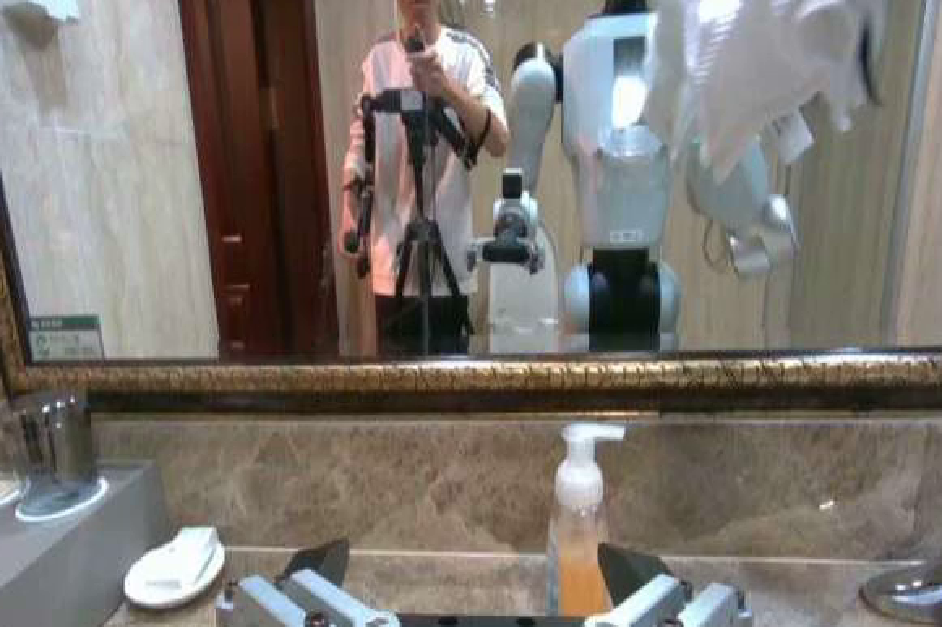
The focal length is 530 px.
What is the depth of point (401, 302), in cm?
140.9
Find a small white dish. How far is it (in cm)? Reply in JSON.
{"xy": [177, 567], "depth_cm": 55.6}
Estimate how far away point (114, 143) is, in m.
0.95
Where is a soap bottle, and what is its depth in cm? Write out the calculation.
Position in the image: (581, 530)
Endpoints: (551, 517), (604, 521)
Size in pixels = √((604 - 551)² + (521 - 517)²) = 53 px
Real size ≈ 4.7 cm
Distance = focal length × real size / size in pixels = 530 × 4.7 / 53 = 47.0 cm
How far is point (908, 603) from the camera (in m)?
0.49
